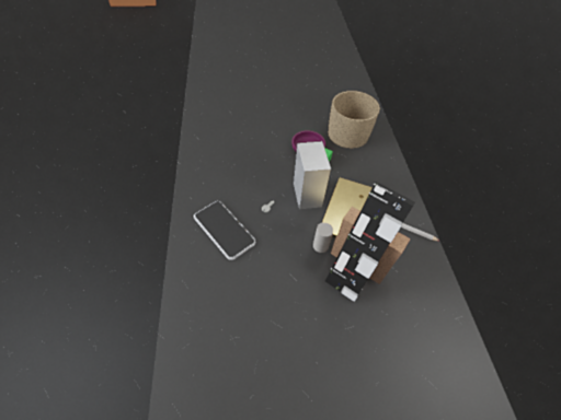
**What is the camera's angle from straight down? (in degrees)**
35

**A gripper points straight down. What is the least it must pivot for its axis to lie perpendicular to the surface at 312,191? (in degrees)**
90

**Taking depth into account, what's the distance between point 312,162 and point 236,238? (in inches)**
9.3

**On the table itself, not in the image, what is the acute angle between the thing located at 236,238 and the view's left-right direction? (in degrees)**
50

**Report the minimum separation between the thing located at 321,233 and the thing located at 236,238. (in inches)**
5.1

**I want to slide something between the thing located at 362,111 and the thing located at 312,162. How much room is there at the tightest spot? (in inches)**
6.0

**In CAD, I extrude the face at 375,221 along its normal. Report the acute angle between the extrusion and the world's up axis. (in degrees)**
69

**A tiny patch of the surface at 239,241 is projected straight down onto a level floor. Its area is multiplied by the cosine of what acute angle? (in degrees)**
0

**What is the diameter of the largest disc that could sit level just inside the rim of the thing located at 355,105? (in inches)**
4.6

